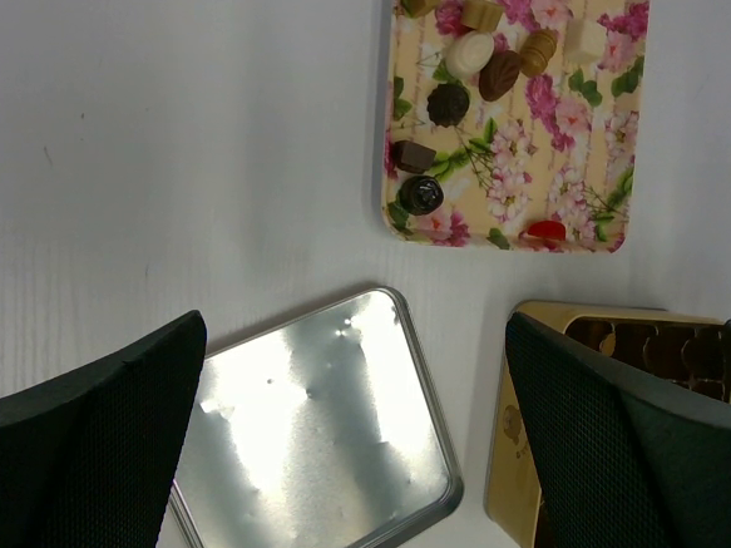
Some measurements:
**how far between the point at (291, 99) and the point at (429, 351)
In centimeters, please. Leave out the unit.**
19.7

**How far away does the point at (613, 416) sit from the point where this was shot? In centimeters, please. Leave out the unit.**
8.7

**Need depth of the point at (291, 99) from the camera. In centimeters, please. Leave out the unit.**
30.7

